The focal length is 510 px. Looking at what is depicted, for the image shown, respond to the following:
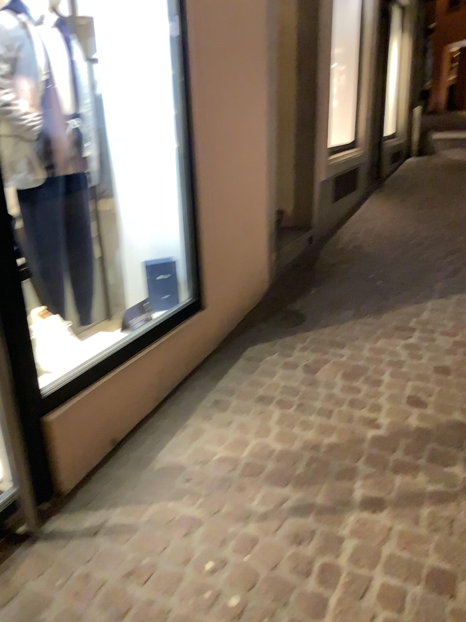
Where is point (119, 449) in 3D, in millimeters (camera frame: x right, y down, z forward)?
(-451, 580, 2055)

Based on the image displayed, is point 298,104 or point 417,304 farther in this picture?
point 298,104

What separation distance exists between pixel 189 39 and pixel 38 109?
2.51 feet

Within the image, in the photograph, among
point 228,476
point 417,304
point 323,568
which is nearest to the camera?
point 323,568

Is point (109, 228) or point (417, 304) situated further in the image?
point (109, 228)

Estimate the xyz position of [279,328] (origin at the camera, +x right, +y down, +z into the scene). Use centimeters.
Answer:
(28, 14, 311)

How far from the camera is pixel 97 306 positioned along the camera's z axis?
3754 mm

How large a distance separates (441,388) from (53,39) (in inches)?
92.2

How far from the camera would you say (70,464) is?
1.84 m

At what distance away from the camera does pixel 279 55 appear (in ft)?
14.0

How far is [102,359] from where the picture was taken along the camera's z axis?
6.63 ft

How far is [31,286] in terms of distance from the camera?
1.75 meters

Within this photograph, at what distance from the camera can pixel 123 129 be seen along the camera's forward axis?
2566mm

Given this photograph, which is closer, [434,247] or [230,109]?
[230,109]

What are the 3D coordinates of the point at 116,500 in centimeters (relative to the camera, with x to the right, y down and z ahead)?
(-40, 68, 179)

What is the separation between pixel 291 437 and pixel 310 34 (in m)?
3.47

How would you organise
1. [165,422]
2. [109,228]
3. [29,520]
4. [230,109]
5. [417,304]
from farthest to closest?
[109,228] → [417,304] → [230,109] → [165,422] → [29,520]

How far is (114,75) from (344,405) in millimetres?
1909

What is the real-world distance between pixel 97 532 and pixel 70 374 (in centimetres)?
55

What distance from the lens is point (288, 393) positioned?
241 cm

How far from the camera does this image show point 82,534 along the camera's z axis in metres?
1.64

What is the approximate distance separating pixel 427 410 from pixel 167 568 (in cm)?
130

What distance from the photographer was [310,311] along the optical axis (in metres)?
3.30
